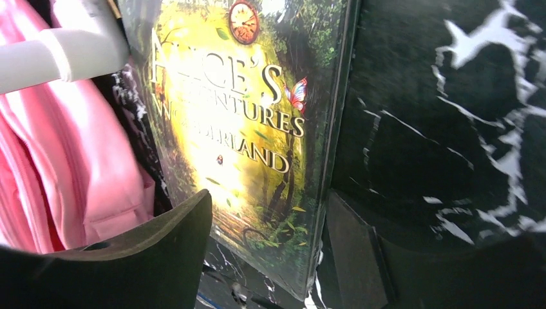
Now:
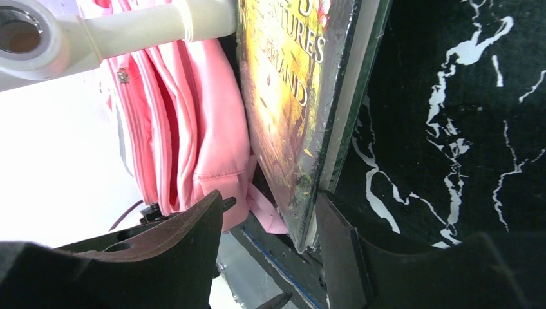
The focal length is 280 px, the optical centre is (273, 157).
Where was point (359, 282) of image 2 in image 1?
on the gripper
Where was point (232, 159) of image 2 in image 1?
[125, 196]
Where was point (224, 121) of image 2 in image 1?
[108, 160]
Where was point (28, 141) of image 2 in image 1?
out of view
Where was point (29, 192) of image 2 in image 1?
out of view
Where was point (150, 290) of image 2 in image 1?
on the gripper
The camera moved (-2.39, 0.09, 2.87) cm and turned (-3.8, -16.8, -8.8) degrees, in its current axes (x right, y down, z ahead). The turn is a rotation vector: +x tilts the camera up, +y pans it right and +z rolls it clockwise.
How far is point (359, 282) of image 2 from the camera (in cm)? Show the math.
In image 1: it moves with the camera, so can't triangulate
Depth: about 7.7 cm
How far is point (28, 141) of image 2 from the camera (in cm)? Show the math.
In image 1: out of view, so can't triangulate
Depth: about 66.5 cm
